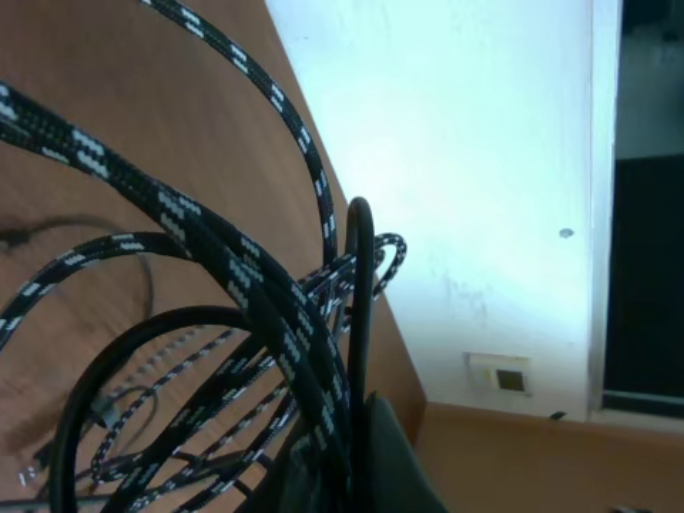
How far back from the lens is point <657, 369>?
about 863 millimetres
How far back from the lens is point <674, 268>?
about 691 millimetres
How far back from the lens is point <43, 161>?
about 347 millimetres
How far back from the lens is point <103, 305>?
about 390 millimetres
